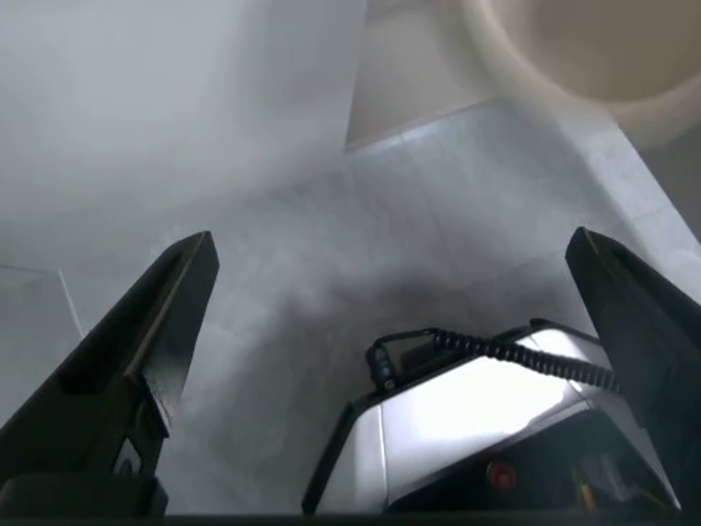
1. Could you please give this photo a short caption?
Robot gripper above a grey floor
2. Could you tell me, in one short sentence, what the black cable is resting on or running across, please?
The black cable runs across the top of the shiny silver-white machine.
3. Please tell me the depth of the floor at pixel (330, 219) as seen from the camera. A rough figure will do.
71 cm
4. What's the depth of point (615, 155) in this frame? A rough figure will do.
75 cm
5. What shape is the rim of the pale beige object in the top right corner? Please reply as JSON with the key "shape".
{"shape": "round"}
